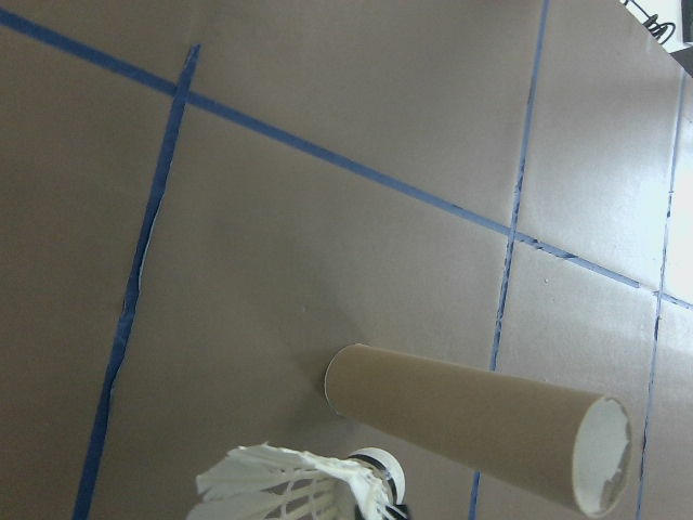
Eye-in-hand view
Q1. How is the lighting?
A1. Dim on the left, brighter at right.

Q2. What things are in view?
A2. A brown cardboard tube, a white ribbed gripper finger, a small round white-and-dark object, blue lines on a brown surface, and a dark cable in the corner.

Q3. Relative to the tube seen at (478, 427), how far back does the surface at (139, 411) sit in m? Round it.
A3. ~0.05 m

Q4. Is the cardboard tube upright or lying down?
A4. It appears to be standing upright, seen from above at an angle.

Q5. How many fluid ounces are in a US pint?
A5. There are 16 US fluid ounces in a US pint.

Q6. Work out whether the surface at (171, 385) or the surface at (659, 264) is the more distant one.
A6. The surface at (659, 264)

